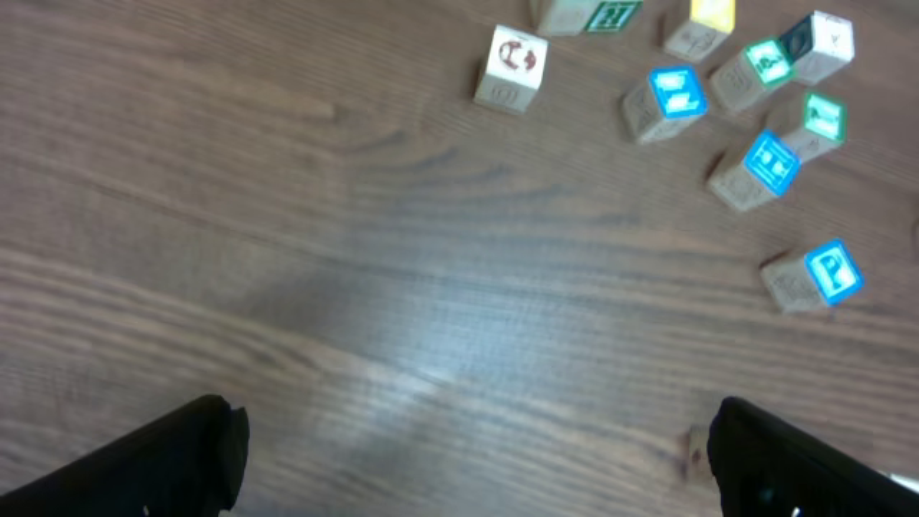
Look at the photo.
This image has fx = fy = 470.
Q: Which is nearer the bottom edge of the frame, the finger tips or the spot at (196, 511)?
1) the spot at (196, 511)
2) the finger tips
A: 1
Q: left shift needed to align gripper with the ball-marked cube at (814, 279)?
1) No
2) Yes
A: 1
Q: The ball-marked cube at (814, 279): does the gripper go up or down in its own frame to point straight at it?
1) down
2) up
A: 1
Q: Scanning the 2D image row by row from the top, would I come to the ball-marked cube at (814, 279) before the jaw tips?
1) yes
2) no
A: 1
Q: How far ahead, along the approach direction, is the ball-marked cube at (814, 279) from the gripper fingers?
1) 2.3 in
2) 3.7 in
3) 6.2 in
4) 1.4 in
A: 3
